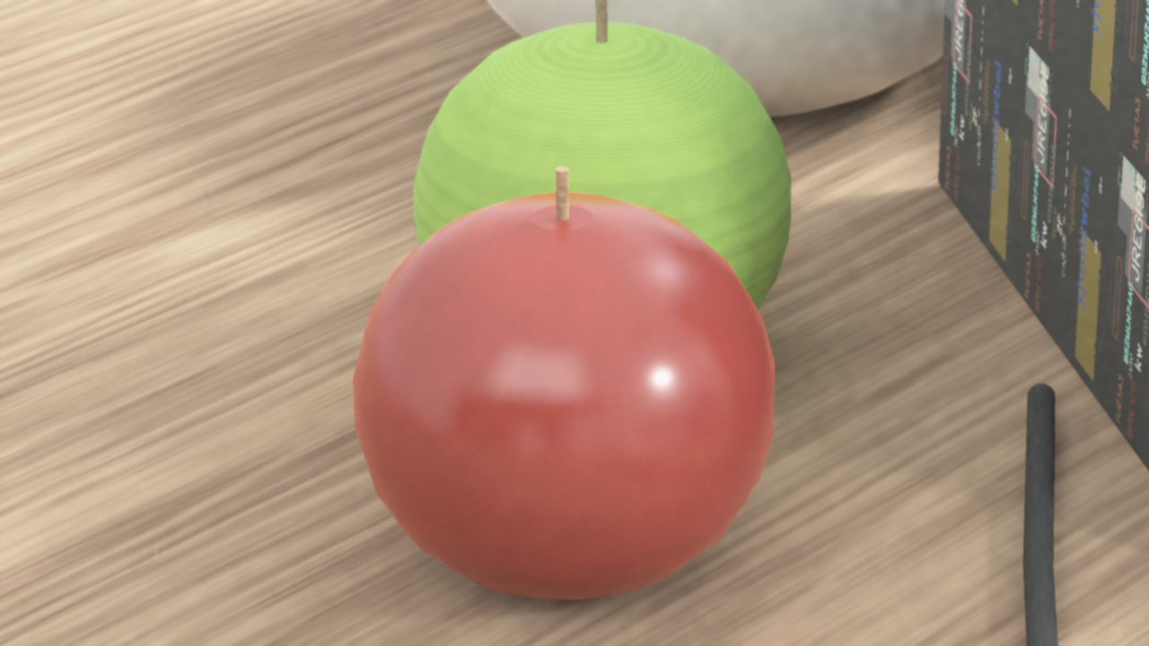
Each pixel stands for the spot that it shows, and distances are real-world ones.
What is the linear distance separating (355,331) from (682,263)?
0.154m

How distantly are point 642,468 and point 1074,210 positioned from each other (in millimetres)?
161

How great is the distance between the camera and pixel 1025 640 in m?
0.709

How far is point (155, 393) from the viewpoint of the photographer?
0.807 meters

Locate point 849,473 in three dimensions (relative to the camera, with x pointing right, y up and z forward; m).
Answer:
(0.058, -0.032, 0.771)

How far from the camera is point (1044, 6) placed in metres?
0.809

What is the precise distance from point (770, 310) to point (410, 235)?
0.313 feet

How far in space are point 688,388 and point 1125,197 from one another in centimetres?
13.0

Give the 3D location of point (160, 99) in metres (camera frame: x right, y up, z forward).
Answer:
(-0.109, 0.059, 0.962)

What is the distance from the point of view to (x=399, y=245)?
0.877 m

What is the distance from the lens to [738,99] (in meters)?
0.785

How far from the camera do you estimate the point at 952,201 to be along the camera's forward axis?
89.5cm

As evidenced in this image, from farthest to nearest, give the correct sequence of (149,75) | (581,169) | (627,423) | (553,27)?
(149,75) > (553,27) > (581,169) > (627,423)

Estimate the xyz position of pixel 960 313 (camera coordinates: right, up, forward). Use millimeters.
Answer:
(89, 2, 840)

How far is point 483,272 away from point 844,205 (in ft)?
0.725

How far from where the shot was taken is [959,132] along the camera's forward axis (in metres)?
0.884

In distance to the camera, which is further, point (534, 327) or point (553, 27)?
point (553, 27)

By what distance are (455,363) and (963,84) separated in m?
0.233

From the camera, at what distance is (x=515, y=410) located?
2.230 feet

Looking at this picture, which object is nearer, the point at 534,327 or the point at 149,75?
the point at 534,327

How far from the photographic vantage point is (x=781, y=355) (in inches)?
32.34

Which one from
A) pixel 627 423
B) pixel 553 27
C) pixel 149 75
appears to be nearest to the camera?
pixel 627 423
